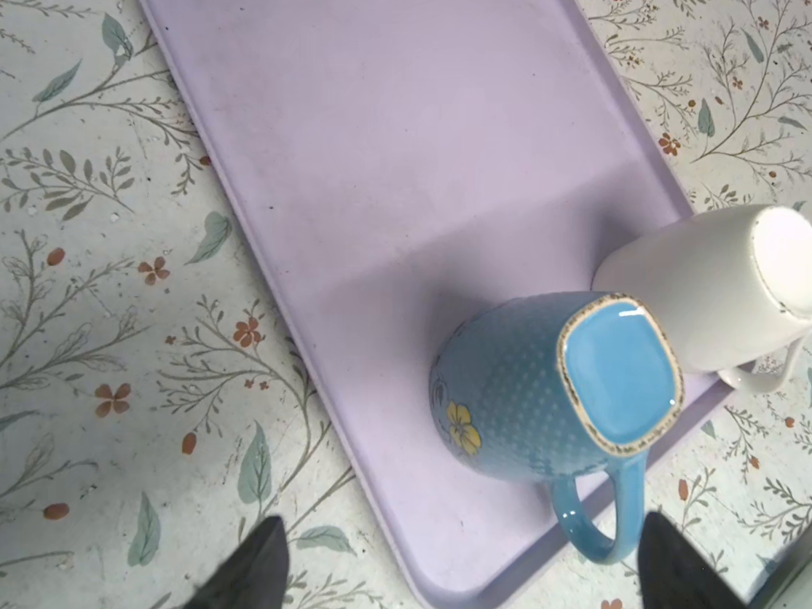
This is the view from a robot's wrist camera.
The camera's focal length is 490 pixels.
- jaw tip to the blue mug @ (x=550, y=384) distance: 0.083 meters.
- the white mug @ (x=724, y=278) depth along approach from the gripper tips: 0.136 meters.
- end effector lateral offset to the white mug @ (x=724, y=278): Right by 0.123 meters.
